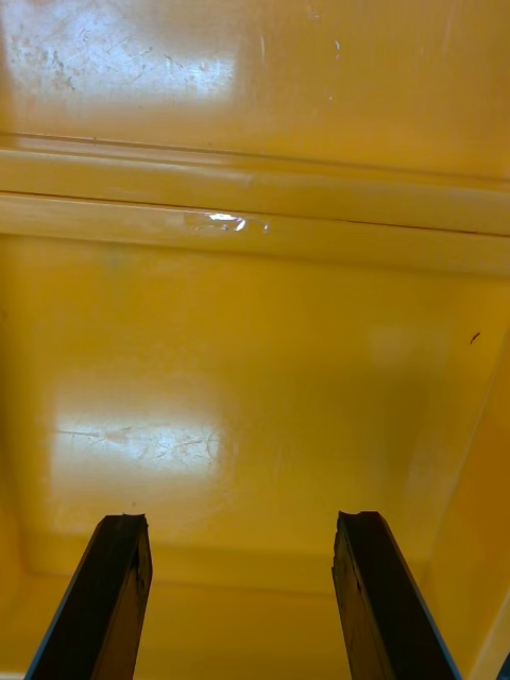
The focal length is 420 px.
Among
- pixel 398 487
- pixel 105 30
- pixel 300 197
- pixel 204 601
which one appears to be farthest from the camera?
pixel 204 601

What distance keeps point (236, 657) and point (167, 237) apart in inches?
11.70

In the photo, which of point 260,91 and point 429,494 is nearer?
point 260,91

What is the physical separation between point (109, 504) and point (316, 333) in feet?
0.618

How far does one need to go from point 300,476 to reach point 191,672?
0.156m

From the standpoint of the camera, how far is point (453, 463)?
269 mm

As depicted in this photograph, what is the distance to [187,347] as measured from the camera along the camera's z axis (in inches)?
9.60

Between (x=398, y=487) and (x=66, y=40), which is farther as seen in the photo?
(x=398, y=487)

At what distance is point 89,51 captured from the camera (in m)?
0.191

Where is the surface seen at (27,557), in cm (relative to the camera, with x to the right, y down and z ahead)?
(-16.5, 17.3, 31.3)

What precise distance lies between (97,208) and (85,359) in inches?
4.79

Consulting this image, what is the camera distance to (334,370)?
247mm

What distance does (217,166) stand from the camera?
152 millimetres

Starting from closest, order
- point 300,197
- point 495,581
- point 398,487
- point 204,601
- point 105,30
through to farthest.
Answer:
point 300,197, point 105,30, point 495,581, point 398,487, point 204,601

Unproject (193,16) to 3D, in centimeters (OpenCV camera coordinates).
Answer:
(-2.3, -14.0, 18.4)

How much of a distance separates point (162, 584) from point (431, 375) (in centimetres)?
25.4

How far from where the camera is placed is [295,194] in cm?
14.9

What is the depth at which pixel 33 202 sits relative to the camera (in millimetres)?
152

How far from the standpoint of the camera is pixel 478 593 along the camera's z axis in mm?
246

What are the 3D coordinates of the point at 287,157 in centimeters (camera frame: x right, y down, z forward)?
(2.1, -8.5, 20.5)

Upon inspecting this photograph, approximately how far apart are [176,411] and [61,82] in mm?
186

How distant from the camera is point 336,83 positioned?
19.2 centimetres

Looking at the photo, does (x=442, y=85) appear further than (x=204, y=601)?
No
